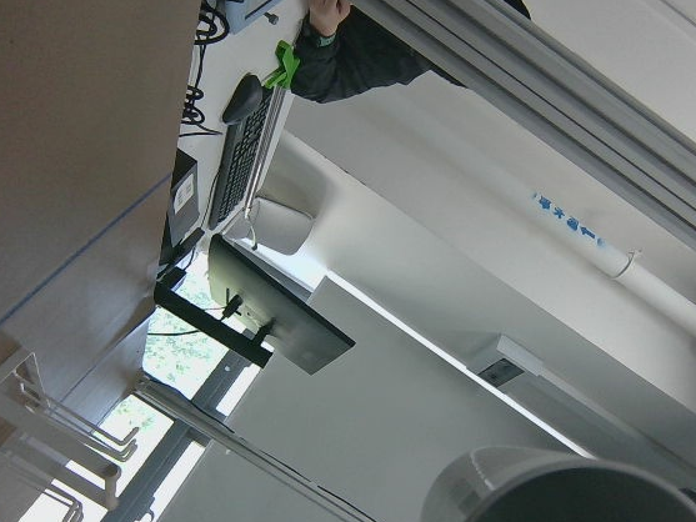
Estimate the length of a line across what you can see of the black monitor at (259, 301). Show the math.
Actual size ≈ 31.0 cm
Edge pixels: (209, 261), (332, 359)
Size in the image = √((332 - 209)² + (359 - 261)²) = 157 px
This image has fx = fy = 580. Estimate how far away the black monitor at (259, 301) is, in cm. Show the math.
Depth = focal length · actual size / size in the image = 580 · 31.0 / 157 = 114.5 cm
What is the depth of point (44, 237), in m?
0.559
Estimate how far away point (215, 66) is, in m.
0.931
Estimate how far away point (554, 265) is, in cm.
256.1
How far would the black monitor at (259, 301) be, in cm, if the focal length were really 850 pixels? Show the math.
Depth = focal length · actual size / size in the image = 850 · 31.0 / 157 = 167.8 cm
